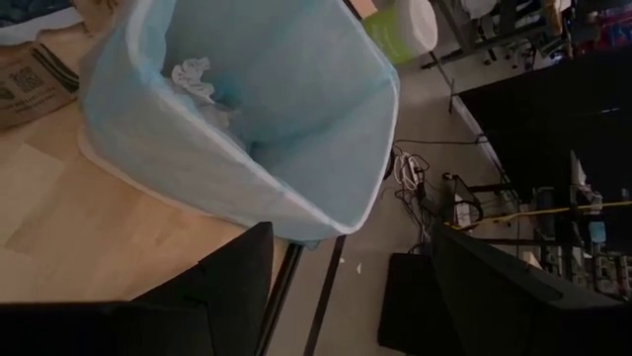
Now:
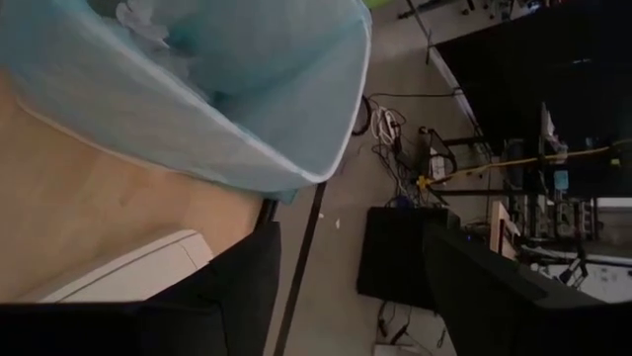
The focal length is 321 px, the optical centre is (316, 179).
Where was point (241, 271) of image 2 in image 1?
on the gripper
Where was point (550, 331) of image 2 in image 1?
on the gripper
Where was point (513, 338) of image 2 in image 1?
on the gripper
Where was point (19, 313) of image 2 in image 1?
on the gripper
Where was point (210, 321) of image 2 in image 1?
on the gripper
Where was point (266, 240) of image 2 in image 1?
on the gripper
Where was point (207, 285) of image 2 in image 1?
on the gripper
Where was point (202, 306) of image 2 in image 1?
on the gripper
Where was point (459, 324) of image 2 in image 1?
on the gripper
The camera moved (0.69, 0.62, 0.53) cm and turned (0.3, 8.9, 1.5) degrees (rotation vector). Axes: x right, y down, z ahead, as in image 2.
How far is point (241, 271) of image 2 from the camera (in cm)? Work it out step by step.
Match in image 1: it moves with the camera, so can't triangulate
Depth: about 7.0 cm
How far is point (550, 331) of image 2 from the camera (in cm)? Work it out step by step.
Match in image 1: it moves with the camera, so can't triangulate
Depth: about 5.3 cm
